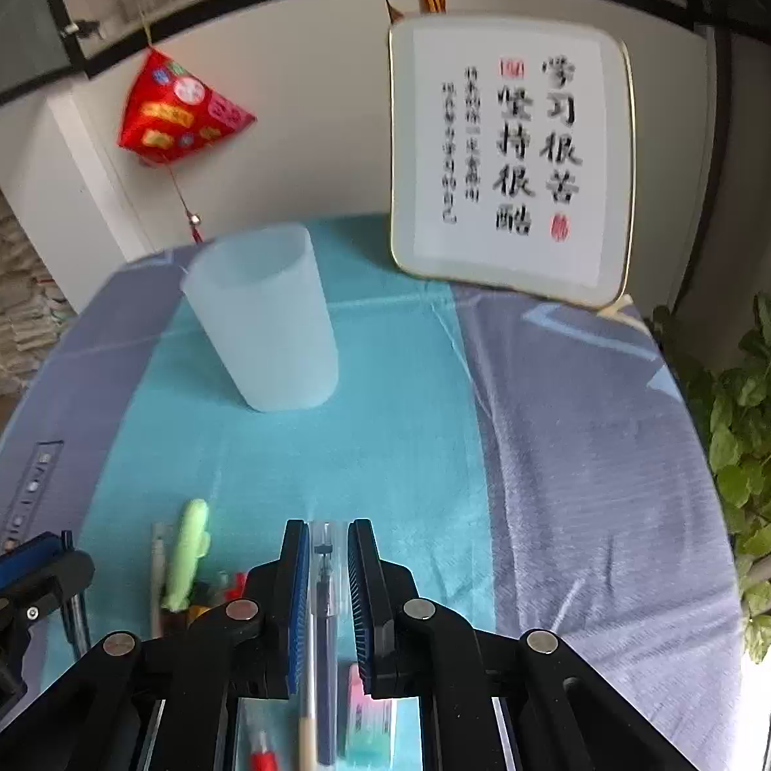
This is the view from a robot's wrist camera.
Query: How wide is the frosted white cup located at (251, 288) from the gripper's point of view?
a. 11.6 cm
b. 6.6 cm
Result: b
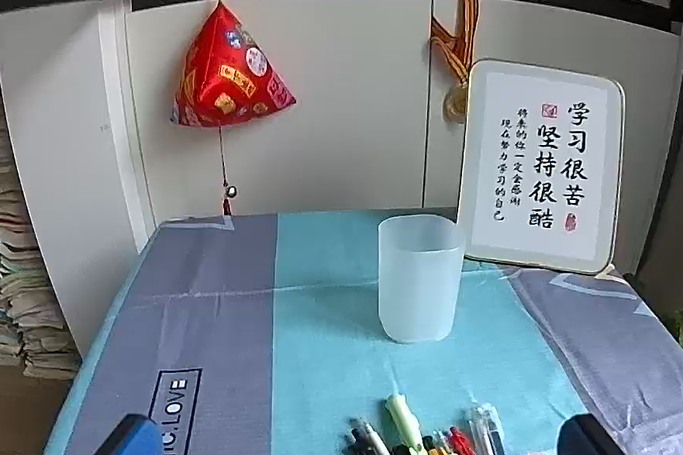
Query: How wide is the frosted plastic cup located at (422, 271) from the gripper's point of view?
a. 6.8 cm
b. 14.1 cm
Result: a
